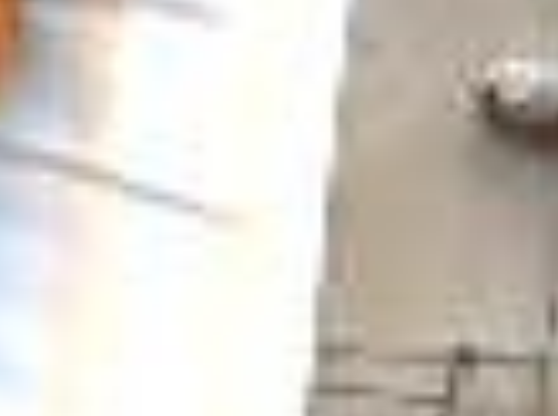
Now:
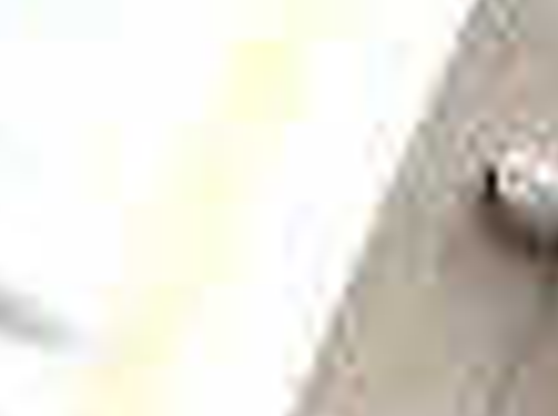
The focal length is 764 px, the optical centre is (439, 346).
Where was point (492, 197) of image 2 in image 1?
[496, 110]
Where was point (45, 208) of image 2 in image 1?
out of view
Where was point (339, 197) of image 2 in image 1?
out of view
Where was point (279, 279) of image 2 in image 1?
out of view
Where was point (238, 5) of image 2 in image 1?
out of view
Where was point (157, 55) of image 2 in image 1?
out of view
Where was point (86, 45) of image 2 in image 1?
out of view
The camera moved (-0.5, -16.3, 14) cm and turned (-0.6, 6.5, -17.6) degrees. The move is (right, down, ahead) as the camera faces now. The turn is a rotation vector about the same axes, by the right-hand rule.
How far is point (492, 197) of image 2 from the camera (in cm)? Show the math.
Same point in image 1: (496, 110)
Lens distortion: too large to triangulate
Depth by eye: about 105.3 cm
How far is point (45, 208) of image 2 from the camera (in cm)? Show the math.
Same point in image 1: out of view, so can't triangulate
Depth by eye: about 12.2 cm
